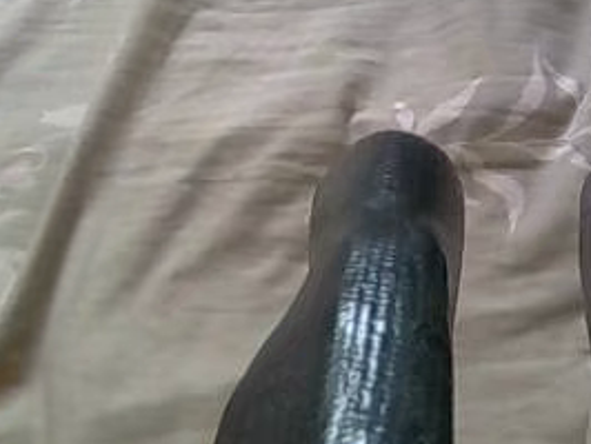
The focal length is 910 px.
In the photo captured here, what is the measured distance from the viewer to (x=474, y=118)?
1.486ft

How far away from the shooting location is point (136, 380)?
17.17 inches

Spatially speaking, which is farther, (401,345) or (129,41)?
(129,41)

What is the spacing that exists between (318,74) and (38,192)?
0.16 m

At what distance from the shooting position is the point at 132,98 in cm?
50.3

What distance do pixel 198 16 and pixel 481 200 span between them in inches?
7.93

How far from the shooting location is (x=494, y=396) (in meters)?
0.40

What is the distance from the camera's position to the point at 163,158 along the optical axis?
48.2 cm

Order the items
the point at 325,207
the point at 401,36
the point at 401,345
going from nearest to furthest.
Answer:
the point at 401,345 → the point at 325,207 → the point at 401,36

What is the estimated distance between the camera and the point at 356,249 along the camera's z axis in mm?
73

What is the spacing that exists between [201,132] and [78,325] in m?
0.11

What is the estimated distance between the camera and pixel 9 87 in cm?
52.4

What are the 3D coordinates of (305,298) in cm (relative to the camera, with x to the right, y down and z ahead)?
(0.1, 0.6, 7.4)

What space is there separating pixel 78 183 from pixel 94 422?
125 millimetres

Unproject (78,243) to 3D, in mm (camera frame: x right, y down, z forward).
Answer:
(-106, 10, 473)

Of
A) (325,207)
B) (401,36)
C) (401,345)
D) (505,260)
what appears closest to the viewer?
(401,345)

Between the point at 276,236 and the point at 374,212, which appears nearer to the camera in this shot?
the point at 374,212

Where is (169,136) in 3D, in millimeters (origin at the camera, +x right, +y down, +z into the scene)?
(-65, -46, 487)

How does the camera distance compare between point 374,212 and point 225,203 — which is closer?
point 374,212

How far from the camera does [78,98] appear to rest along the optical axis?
51.0 centimetres

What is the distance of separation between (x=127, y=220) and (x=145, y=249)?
20 mm

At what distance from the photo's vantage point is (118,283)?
1.505 ft

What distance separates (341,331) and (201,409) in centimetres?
36.9
